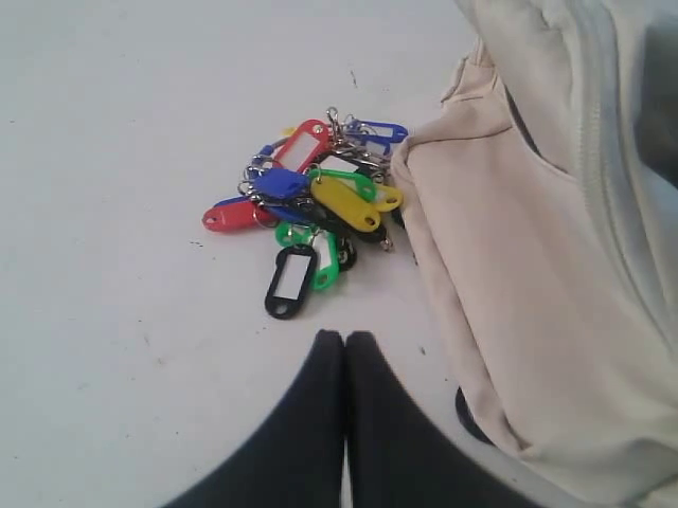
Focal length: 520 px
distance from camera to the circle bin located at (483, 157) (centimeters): no circle bin visible
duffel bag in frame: YES
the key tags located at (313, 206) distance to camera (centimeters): 29
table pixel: (118, 139)
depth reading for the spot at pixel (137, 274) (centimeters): 28
